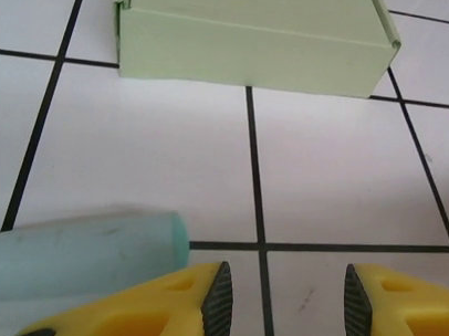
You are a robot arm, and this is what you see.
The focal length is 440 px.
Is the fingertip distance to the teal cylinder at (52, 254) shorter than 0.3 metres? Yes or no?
yes
